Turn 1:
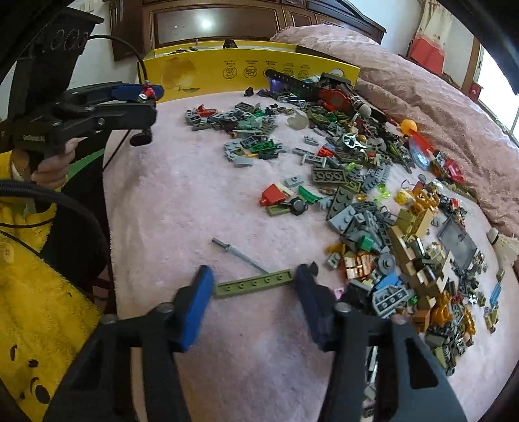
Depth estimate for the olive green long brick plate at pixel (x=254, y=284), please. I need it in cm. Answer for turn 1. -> 11.3 centimeters.
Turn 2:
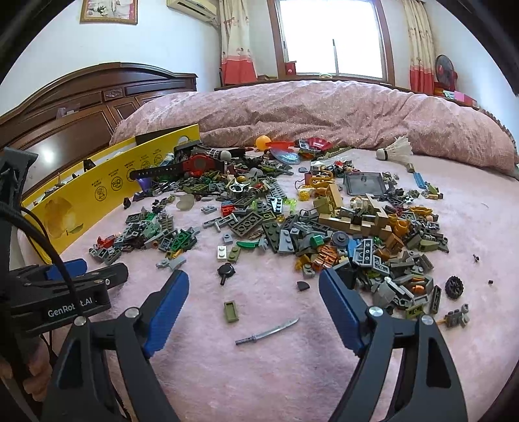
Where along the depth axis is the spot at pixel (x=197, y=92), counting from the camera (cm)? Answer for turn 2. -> 91.0 centimeters.
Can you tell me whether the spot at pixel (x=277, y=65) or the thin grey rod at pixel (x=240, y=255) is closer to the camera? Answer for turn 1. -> The thin grey rod at pixel (x=240, y=255).
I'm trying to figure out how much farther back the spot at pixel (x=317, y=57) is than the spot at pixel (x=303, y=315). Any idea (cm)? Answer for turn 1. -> 19.5 centimeters.
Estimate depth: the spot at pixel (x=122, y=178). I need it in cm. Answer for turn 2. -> 32.0 centimeters.
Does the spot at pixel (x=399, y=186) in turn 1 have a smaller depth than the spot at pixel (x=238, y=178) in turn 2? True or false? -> True.
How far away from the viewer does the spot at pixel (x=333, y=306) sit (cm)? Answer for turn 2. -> 8.9 centimeters.
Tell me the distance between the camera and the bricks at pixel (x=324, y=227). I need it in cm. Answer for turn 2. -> 18.6 centimeters.
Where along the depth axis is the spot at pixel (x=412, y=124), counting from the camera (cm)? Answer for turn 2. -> 35.5 centimeters.
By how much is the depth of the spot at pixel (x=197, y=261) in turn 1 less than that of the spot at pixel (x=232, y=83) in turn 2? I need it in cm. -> 196.2 centimeters.
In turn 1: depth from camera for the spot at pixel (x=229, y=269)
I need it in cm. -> 12.3 centimeters.
